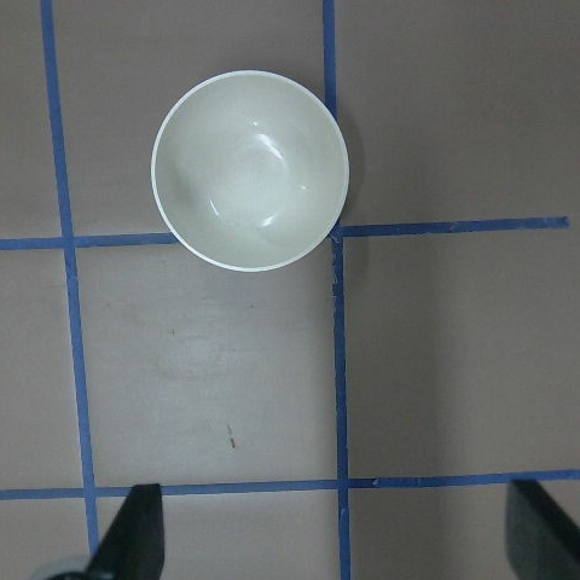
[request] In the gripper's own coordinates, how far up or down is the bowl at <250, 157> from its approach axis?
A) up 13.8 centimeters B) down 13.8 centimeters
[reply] A
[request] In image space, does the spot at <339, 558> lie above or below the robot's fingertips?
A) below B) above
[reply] A
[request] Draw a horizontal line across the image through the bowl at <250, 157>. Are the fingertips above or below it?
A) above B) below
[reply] B
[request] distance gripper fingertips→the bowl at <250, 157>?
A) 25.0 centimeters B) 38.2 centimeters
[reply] B
